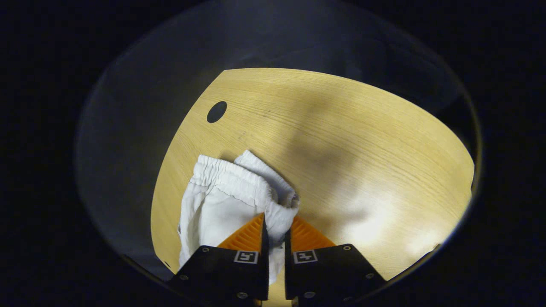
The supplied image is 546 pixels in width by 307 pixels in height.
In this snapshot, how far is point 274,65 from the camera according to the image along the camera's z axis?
0.411 meters

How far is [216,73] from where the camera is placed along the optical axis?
1.089 feet

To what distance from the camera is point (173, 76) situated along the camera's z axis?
0.238 meters
